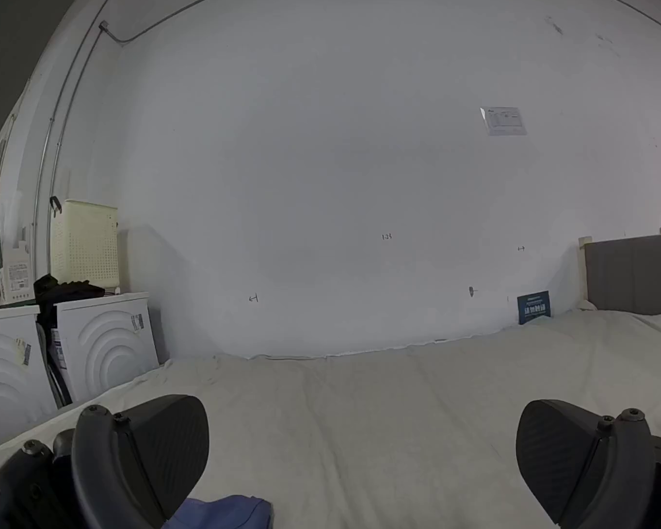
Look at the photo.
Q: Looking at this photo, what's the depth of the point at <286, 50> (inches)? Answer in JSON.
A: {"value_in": 49.6}
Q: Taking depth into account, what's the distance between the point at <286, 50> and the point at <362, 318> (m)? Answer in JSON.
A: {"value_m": 1.505}
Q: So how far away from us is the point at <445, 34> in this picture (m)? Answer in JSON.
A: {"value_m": 1.091}
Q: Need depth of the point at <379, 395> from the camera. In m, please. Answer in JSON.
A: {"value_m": 0.643}
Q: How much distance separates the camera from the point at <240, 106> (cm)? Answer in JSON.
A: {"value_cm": 130.4}
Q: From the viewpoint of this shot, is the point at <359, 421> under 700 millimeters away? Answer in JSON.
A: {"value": true}
